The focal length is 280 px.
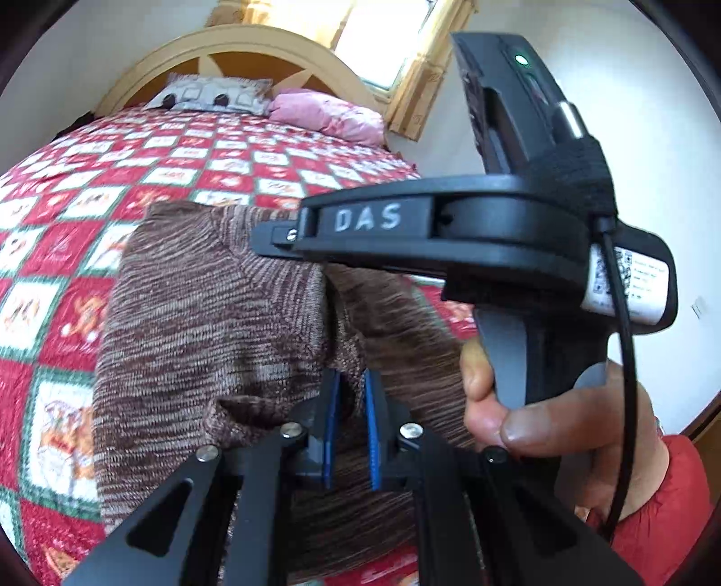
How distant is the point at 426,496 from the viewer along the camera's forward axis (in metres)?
0.050

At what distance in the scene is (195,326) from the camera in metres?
0.126

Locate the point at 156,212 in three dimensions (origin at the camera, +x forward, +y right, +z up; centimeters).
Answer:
(17.3, -16.0, 7.7)

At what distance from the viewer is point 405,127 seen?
5.032 feet

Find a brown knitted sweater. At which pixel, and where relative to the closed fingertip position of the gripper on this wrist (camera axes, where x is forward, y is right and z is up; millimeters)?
(211, 310), offset (4, -75, 33)

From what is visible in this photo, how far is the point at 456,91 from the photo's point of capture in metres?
1.431

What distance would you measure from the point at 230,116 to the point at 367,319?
45.11 inches

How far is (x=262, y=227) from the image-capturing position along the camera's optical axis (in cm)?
13.1

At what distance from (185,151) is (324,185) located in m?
0.323

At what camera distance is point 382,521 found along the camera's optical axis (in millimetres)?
114

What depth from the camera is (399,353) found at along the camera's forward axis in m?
0.207

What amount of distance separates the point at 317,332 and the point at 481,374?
8.2 cm

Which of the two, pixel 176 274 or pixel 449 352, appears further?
pixel 449 352

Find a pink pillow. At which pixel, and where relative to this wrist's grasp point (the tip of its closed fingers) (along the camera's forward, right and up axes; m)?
(328,112), offset (0.927, -0.109, 0.943)

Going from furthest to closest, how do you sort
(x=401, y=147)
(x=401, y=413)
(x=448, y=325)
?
(x=401, y=147)
(x=448, y=325)
(x=401, y=413)

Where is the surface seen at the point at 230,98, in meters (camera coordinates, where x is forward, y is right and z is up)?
(0.912, -0.565, 0.966)

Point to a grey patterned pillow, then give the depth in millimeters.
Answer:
(211, 94), 869 millimeters

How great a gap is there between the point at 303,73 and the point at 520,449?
5.812 ft

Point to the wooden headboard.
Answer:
[253,40]

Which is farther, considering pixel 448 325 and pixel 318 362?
pixel 448 325

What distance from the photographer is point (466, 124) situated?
1.652 meters
